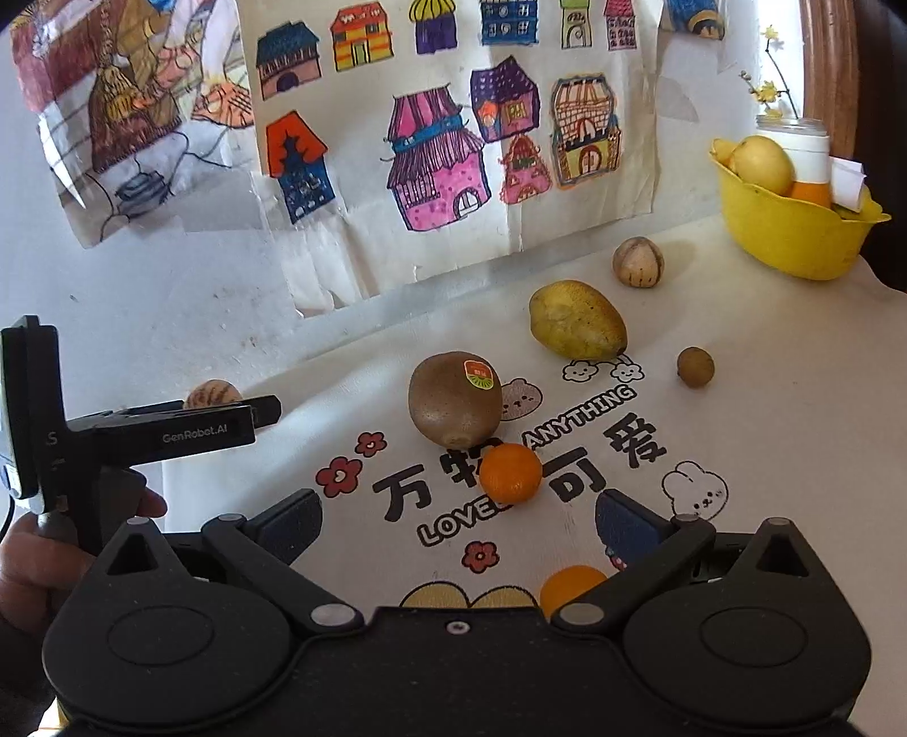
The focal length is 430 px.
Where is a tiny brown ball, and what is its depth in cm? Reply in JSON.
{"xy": [694, 364], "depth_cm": 25.4}
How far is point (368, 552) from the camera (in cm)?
22.3
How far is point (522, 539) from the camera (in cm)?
21.5
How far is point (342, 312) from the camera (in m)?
0.343
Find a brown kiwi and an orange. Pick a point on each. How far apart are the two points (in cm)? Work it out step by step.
Brown kiwi: at (454, 390), depth ≈ 23.7 cm
Orange: at (511, 469), depth ≈ 22.0 cm
Offset in the image plane ≈ 5.1 cm
Depth offset = 23.7 − 22.0 = 1.7 cm
Total distance = √(offset in the image plane² + depth offset²) = √(5.1² + 1.7²) = 5.4 cm
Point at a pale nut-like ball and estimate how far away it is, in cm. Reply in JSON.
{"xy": [638, 262], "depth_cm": 33.1}
